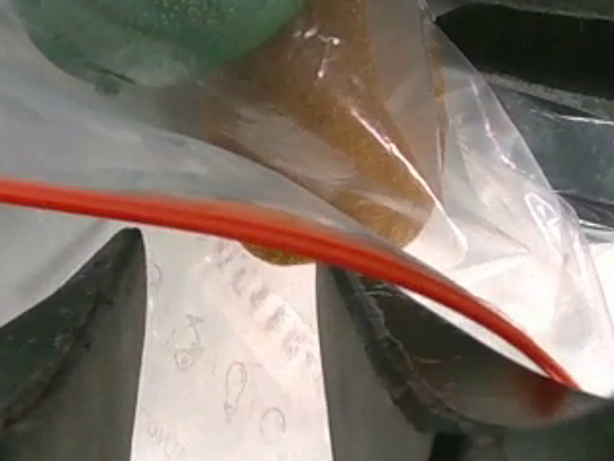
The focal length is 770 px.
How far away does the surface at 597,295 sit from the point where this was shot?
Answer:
Roughly 29.7 cm
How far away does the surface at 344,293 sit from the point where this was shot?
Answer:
Roughly 11.3 cm
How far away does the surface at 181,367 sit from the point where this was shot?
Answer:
Roughly 18.1 cm
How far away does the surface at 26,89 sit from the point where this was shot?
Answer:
Roughly 15.5 cm
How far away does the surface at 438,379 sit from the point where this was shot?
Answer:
Roughly 8.2 cm
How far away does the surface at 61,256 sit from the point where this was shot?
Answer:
Roughly 16.1 cm
